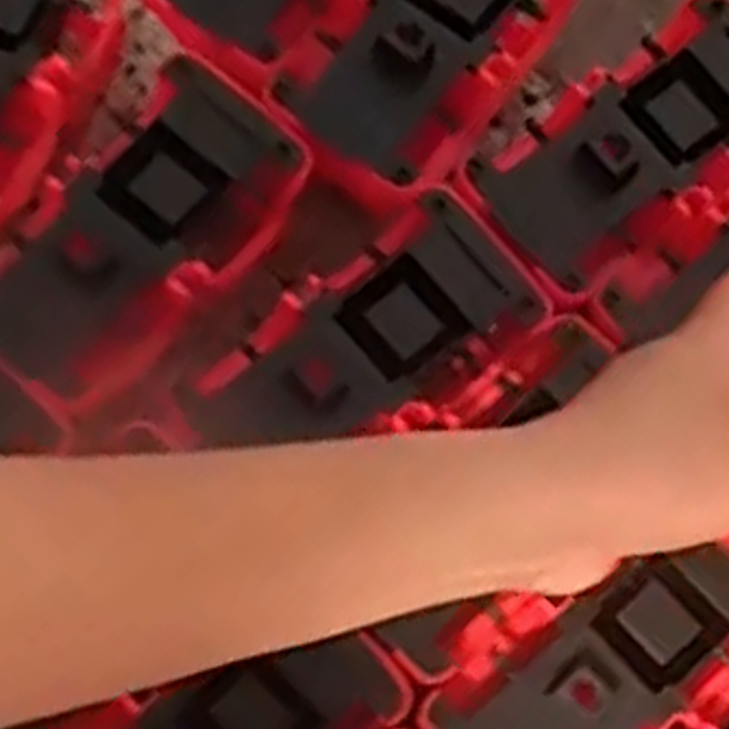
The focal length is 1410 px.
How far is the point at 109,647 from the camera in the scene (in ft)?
1.125

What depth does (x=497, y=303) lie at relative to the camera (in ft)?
1.959

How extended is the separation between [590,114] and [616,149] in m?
0.031

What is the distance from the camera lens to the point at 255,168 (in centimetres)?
61.4

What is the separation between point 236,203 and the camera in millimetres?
608

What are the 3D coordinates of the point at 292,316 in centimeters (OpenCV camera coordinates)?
(-3.0, -2.0, 59.5)

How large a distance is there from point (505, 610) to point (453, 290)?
0.445 ft

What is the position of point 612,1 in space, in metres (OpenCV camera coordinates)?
(0.130, -0.190, 0.752)

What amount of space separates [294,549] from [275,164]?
0.301 metres

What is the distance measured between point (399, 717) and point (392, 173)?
0.231 metres

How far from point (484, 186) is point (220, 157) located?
0.373 ft

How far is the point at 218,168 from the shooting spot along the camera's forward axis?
2.015 feet

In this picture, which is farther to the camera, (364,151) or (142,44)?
(142,44)

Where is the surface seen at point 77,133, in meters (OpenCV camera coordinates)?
(-0.141, -0.113, 0.704)

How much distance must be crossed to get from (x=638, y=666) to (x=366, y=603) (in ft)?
0.756

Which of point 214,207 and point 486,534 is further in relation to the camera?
point 214,207

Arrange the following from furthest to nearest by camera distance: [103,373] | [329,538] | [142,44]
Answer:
1. [142,44]
2. [103,373]
3. [329,538]

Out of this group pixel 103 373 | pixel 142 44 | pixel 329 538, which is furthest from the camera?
pixel 142 44

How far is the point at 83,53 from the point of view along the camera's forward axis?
655 millimetres

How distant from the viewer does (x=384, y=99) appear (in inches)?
24.53

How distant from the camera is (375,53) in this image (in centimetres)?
62.7

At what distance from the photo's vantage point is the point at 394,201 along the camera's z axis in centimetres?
60.9

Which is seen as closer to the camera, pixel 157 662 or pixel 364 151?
pixel 157 662
